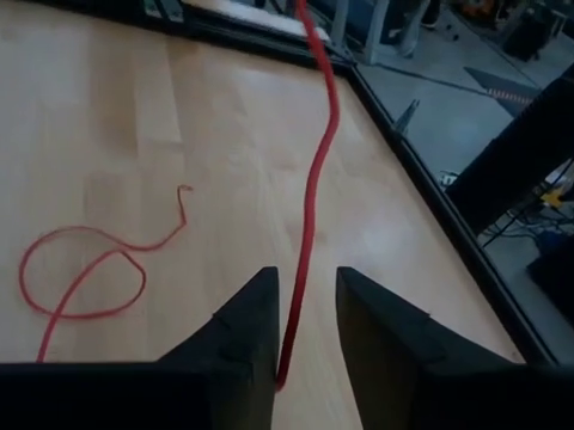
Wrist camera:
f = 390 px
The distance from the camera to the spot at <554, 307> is 1.9 meters.
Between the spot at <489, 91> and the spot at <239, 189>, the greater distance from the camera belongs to the spot at <489, 91>.
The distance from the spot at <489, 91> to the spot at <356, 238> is 4.2 meters.
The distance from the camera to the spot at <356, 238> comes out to 0.4 meters.
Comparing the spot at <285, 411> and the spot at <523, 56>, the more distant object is the spot at <523, 56>.
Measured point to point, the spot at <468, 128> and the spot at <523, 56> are 3.0 meters apart.
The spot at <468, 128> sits 3.1 meters from the camera.
